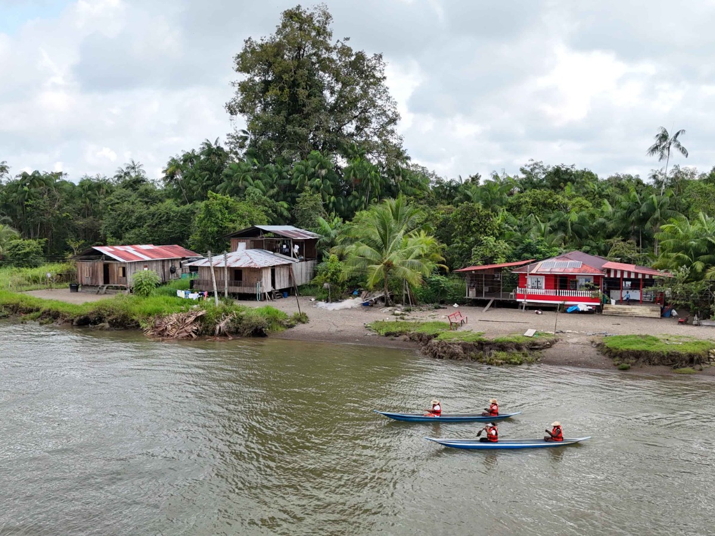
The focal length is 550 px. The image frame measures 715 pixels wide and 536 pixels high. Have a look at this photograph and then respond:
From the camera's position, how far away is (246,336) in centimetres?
2784

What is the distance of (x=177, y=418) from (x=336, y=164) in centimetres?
4090

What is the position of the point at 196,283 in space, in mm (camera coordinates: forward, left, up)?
(34945, 10089, -988)

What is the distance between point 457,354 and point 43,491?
15.6 metres

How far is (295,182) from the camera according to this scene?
5131cm

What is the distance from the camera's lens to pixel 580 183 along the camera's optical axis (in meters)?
52.2

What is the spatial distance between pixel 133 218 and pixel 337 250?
23.1 meters

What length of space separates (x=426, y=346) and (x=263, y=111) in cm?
3821

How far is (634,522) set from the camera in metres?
11.4

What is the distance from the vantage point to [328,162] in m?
51.5

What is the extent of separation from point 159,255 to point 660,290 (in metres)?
32.6

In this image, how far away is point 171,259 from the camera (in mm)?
41576

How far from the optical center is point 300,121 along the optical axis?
54.1 metres

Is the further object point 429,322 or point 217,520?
point 429,322

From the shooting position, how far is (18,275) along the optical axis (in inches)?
1597

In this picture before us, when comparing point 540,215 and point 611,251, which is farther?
point 540,215

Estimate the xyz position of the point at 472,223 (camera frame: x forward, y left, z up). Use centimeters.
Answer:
(3574, -741, 291)

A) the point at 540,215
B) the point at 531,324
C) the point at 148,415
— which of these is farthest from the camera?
the point at 540,215

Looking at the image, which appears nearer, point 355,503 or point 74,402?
point 355,503

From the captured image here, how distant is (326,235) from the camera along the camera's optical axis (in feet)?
134

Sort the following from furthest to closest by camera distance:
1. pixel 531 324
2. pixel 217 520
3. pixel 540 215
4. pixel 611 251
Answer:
pixel 540 215 > pixel 611 251 > pixel 531 324 > pixel 217 520

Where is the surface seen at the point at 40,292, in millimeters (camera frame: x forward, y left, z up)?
(38152, 21669, -1647)

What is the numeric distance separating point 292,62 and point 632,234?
34272 millimetres
